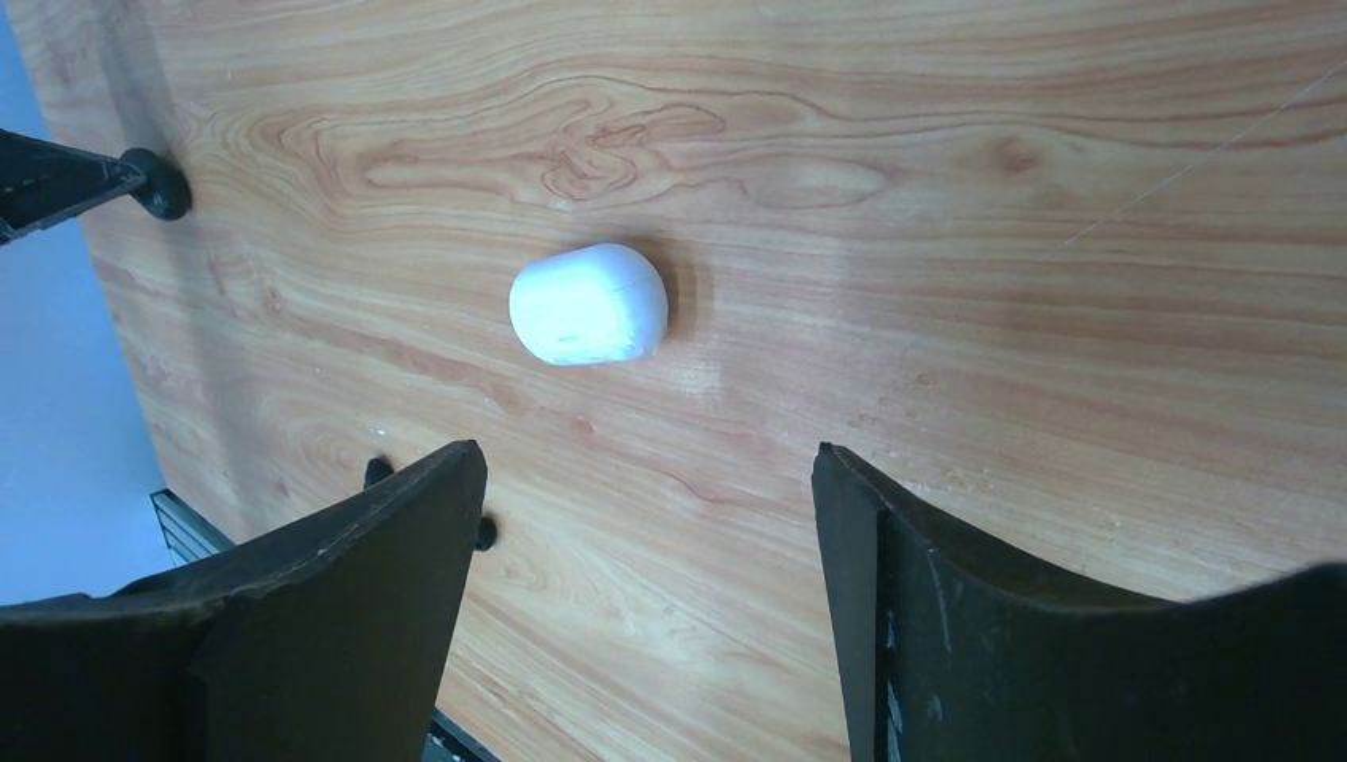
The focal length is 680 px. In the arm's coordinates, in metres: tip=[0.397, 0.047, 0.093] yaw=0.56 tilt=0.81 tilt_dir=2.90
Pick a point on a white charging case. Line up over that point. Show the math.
White charging case: pixel (586, 294)
Spot straight below the gripper: (803, 367)
Gap right in the image ≈ -0.065 m
Gap up in the image ≈ 0.020 m
Image right, in the arm's axes = (cos(yaw), sin(yaw)) = (cos(0.56), sin(0.56)) = (0.847, 0.531)
Image up, in the arm's axes = (-sin(yaw), cos(yaw)) = (-0.531, 0.847)
Move = gap right × image right + gap up × image up = -0.065 × (0.847, 0.531) + 0.020 × (-0.531, 0.847) = (-0.066, -0.018) m
New position = tip + move = (0.397, 0.047) + (-0.066, -0.018) = (0.331, 0.029) m
Length of the move = √((-0.066)² + (-0.018)²) = 0.068 m
Already lined up (within 0.02 m)? 0.068 ≥ 0.02, so no
